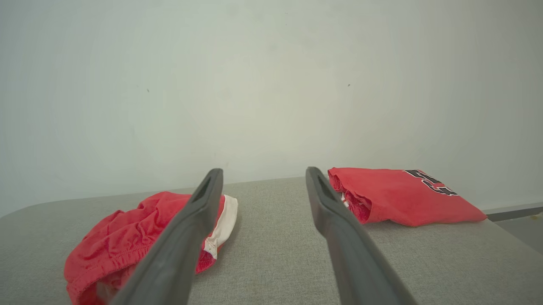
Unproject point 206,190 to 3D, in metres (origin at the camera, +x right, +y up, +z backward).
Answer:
(-0.030, -0.010, -0.093)

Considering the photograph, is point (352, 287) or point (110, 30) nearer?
point (352, 287)

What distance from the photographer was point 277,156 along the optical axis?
0.653m

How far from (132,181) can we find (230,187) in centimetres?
41.1

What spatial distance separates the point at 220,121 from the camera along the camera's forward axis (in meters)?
0.617

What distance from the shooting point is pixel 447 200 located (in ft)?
1.066

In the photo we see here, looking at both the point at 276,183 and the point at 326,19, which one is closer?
the point at 276,183

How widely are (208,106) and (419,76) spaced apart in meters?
0.606

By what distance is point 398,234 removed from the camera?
0.291 meters

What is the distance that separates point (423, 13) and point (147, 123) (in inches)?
32.49

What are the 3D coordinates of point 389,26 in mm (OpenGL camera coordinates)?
(308, 376, -538)

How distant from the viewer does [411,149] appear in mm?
647

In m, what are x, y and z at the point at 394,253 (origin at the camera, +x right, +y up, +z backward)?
(0.155, -0.108, -0.262)

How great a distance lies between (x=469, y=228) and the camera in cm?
29.4

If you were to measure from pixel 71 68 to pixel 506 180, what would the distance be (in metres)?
1.427

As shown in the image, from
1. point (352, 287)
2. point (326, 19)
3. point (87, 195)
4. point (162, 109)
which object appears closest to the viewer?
point (352, 287)

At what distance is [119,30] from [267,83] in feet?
1.380

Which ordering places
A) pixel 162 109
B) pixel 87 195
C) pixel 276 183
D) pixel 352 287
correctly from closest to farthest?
1. pixel 352 287
2. pixel 276 183
3. pixel 162 109
4. pixel 87 195

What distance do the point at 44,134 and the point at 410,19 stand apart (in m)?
1.136

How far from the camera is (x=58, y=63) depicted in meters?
0.560

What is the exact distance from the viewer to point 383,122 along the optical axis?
2.032ft

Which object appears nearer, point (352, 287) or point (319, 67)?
point (352, 287)

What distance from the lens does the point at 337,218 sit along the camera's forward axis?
0.258 feet
